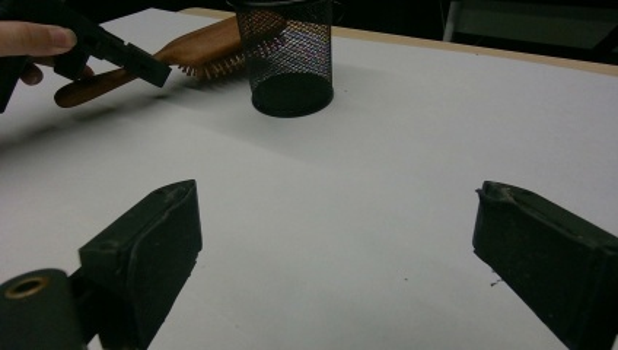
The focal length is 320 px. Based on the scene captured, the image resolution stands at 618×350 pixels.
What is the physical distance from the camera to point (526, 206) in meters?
0.075

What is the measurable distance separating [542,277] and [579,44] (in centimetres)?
166.2

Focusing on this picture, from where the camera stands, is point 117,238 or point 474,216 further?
point 474,216

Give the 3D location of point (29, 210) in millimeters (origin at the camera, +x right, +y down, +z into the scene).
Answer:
(-198, 26, 223)

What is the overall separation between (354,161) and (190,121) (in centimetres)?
16.3

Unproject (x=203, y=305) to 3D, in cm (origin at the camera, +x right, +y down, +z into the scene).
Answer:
(-5.5, 6.8, 16.4)

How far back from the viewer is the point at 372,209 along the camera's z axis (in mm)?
204

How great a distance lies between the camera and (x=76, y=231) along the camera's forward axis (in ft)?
0.677

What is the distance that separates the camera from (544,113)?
0.887ft

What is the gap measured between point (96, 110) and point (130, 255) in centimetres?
33.6

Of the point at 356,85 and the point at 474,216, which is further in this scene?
the point at 356,85

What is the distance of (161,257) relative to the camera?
0.070 metres

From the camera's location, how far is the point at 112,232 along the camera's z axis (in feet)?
0.211

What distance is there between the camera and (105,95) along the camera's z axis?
0.350 metres

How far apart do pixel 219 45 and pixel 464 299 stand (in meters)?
0.304

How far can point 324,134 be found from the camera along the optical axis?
0.269m

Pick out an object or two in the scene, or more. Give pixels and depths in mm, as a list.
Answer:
- brush [191,56]: 316 mm
- cup [286,61]: 258 mm

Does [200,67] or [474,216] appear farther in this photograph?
[200,67]
